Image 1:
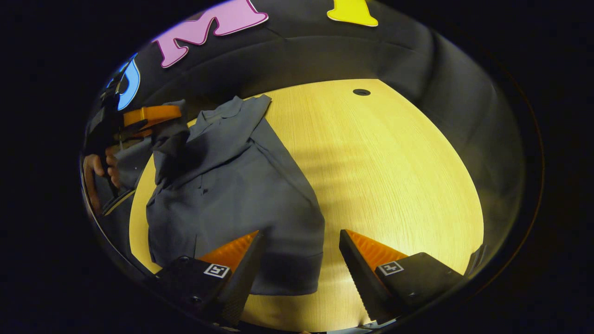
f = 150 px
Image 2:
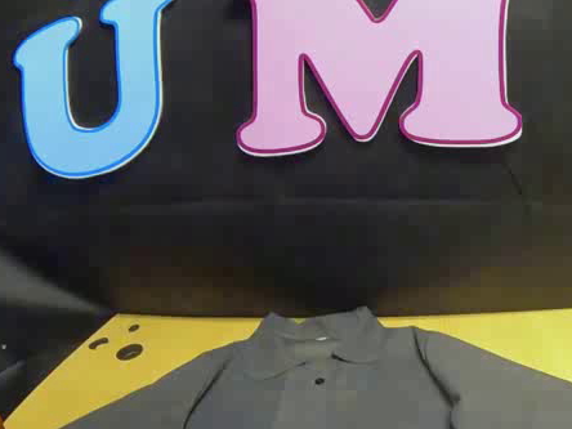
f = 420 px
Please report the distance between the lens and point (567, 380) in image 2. ~38.5 centimeters
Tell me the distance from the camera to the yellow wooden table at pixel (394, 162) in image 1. ~21.3 centimeters
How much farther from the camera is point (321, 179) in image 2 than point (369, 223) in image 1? 37.8 centimeters
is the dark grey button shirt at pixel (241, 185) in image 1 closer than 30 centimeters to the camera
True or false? true
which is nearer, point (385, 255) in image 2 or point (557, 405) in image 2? point (557, 405) in image 2
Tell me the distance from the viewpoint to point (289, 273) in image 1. ~14.8 centimeters
